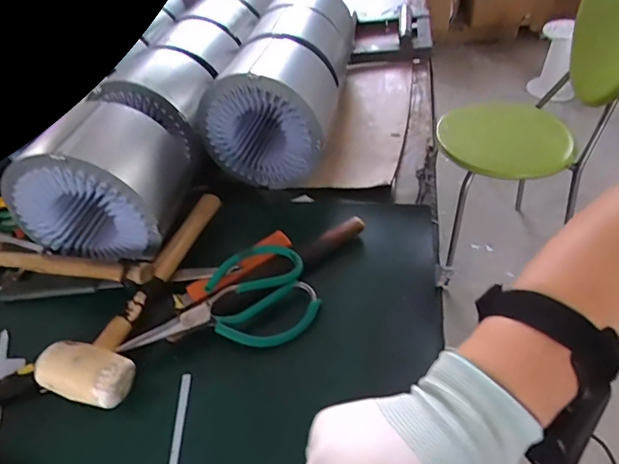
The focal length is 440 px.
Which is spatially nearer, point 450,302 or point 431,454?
point 431,454

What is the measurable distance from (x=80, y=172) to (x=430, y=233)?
359 mm

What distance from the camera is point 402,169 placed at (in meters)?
0.589

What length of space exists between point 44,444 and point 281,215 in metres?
0.353

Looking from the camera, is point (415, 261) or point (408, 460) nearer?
point (408, 460)

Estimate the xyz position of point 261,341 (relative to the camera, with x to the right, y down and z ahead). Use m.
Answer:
(-0.043, 0.100, 0.403)

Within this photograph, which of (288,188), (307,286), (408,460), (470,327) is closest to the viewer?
(408,460)

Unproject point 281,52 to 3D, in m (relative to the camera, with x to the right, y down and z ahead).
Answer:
(-0.033, -0.217, 0.533)

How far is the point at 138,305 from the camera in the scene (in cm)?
42.7

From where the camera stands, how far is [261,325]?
0.413 metres

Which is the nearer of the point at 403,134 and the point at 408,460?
the point at 408,460

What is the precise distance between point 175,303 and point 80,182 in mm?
145

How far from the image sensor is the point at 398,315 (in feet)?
1.382

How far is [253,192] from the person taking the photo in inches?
23.25

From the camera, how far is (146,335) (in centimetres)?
40.8

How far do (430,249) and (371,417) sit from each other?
0.280 meters

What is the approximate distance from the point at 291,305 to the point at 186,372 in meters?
0.111

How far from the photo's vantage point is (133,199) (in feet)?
1.393

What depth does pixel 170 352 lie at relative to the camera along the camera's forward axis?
1.366ft

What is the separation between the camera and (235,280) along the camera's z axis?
1.459 ft

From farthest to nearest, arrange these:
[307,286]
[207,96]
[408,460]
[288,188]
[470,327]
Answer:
[470,327], [288,188], [207,96], [307,286], [408,460]

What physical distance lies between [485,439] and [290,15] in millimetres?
723

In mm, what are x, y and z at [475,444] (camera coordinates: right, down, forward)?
(78, 99, 204)
